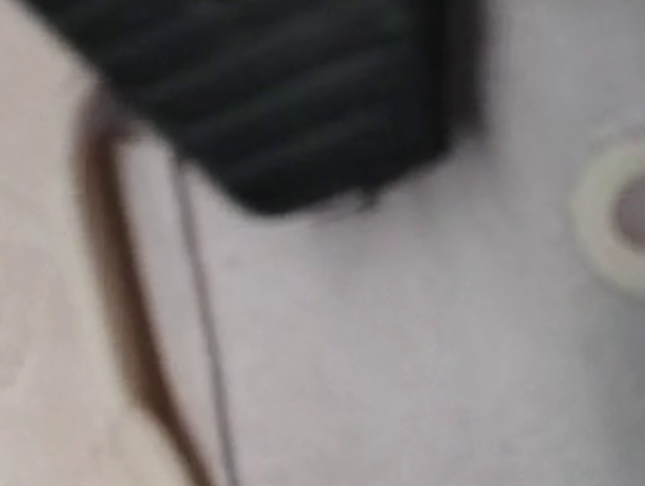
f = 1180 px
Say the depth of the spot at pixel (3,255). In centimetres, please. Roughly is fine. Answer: 25 centimetres.
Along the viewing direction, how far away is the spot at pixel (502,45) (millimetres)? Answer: 82 millimetres.
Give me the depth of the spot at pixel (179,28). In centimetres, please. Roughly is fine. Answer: 7 centimetres.
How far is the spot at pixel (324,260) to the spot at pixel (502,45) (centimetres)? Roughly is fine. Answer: 2 centimetres.
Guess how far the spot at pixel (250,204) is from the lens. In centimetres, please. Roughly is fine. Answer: 8 centimetres.
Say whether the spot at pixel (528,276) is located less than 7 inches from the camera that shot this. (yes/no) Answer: Yes.
